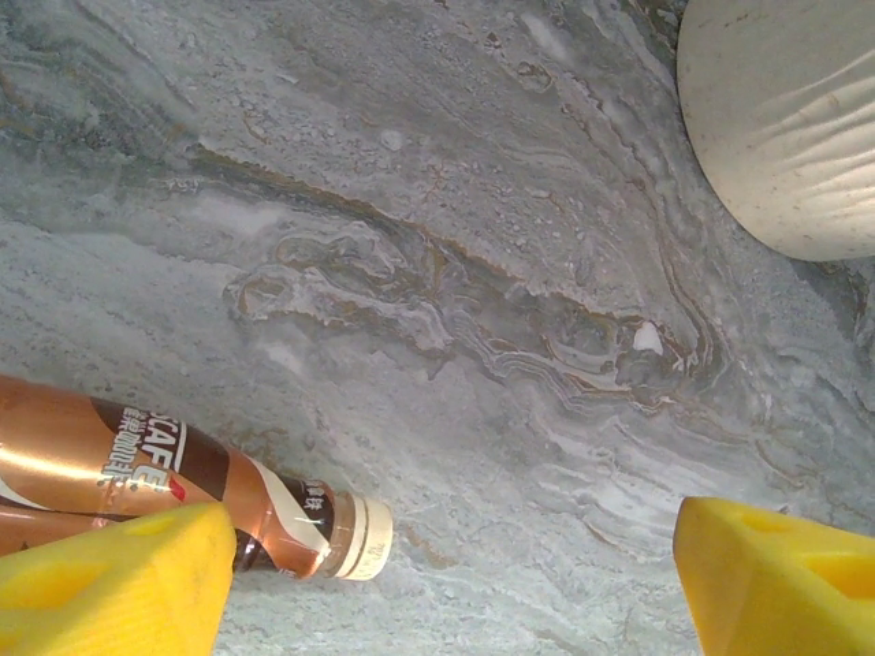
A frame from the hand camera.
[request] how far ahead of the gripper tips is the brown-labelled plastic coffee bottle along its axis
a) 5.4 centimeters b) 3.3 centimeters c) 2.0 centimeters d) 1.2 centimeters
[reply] a
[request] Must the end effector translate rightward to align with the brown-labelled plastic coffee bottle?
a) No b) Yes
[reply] a
